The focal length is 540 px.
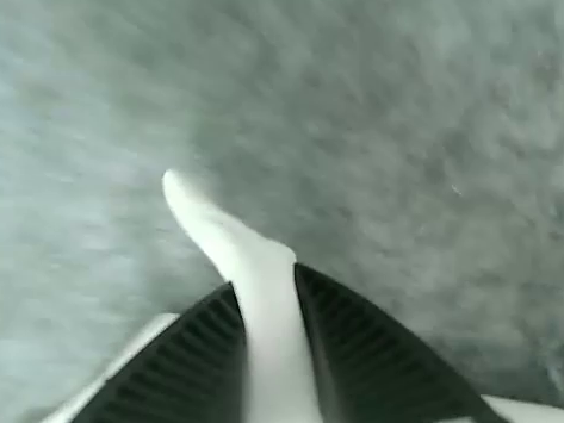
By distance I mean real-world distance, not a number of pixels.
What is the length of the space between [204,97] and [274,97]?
0.067ft

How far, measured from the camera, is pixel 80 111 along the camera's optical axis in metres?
0.16

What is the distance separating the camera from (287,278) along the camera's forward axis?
131 mm

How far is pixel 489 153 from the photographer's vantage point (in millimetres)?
148

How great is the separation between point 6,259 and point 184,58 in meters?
0.09

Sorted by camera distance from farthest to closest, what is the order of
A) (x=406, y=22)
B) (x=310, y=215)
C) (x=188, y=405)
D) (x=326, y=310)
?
1. (x=310, y=215)
2. (x=406, y=22)
3. (x=326, y=310)
4. (x=188, y=405)

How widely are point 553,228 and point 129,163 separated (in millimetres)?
128

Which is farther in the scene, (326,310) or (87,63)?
(87,63)

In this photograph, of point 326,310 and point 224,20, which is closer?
point 326,310

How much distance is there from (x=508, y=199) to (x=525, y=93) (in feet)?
0.10

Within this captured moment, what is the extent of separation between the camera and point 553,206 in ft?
0.50

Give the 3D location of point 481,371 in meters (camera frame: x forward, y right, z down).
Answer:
(0.173, 0.064, 0.052)

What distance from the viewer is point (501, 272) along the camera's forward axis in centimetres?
16.1

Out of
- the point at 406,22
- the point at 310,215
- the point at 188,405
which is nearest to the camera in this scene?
the point at 188,405

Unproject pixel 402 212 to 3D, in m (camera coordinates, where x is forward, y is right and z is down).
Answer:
(0.159, 0.036, 0.000)

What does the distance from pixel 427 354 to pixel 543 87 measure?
0.281ft

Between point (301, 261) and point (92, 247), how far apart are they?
6.8cm

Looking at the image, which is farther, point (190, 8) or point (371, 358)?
point (190, 8)

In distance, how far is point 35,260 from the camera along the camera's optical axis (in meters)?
0.18

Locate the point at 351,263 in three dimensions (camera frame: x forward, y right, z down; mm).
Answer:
(167, 22, 16)

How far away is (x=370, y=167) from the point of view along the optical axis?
15.5 cm

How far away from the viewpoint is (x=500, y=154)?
0.486 ft

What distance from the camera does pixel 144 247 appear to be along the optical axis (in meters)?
0.18
